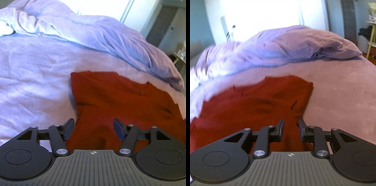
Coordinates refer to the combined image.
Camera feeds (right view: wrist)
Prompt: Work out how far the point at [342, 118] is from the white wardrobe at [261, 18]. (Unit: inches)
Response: 84.3 in.

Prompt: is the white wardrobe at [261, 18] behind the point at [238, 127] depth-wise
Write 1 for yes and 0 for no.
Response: 1

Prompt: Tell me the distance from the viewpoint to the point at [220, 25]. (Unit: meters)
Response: 1.726 m.

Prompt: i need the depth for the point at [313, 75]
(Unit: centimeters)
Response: 36.4 cm.

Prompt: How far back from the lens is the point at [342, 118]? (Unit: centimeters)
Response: 19.7 cm.

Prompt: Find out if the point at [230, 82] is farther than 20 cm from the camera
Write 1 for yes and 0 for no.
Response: 1

